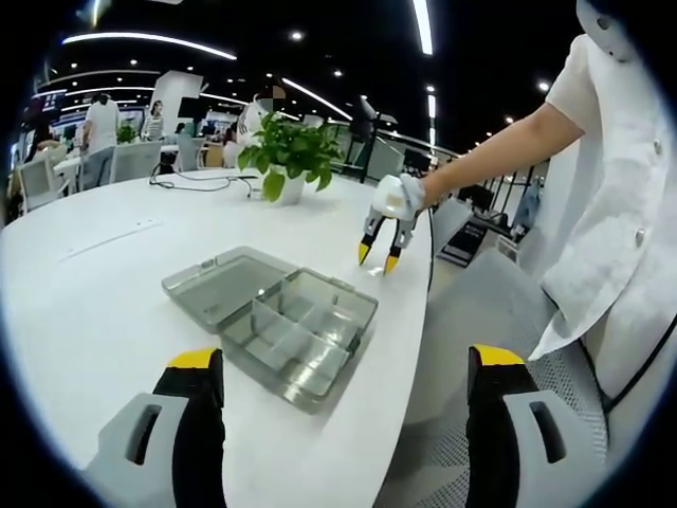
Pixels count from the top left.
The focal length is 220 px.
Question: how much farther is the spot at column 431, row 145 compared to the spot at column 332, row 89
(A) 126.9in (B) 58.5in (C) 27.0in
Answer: (C) 27.0in

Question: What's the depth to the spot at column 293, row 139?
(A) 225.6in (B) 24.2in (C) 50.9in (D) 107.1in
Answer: (B) 24.2in

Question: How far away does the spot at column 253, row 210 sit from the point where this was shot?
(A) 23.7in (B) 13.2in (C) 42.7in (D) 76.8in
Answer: (A) 23.7in

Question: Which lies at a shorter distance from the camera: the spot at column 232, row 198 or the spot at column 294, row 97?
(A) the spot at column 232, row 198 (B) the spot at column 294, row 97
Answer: (A) the spot at column 232, row 198

